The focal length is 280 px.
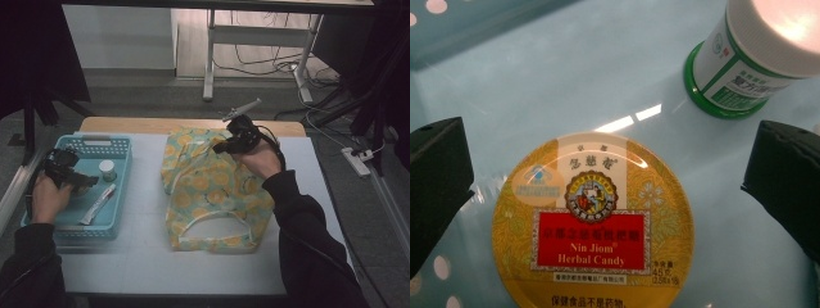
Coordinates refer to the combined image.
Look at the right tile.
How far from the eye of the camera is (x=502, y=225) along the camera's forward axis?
94 mm

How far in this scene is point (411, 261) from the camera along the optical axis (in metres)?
0.06

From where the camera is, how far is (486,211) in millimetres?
117

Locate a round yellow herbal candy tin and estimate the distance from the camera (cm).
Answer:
[593,222], 9.5 cm

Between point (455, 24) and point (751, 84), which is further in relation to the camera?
point (455, 24)

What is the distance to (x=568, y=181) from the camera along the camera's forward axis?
0.320ft

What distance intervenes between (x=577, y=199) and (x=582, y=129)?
0.04 m

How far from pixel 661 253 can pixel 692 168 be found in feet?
0.14

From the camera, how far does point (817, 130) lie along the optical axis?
11.8 cm

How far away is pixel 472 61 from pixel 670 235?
12.1cm

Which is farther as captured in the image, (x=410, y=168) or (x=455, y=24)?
(x=455, y=24)

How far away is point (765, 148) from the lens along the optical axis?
8.1 cm

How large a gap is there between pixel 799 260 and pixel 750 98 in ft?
0.23

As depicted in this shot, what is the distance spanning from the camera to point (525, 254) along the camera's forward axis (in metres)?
0.09

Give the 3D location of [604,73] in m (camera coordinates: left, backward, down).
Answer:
(0.005, -0.131, -0.038)

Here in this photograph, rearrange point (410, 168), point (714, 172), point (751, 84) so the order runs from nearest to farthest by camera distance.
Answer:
1. point (410, 168)
2. point (751, 84)
3. point (714, 172)

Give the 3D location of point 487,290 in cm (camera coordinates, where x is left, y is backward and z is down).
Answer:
(5.3, -11.1, 5.7)

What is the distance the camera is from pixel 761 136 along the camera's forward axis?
8.2 centimetres
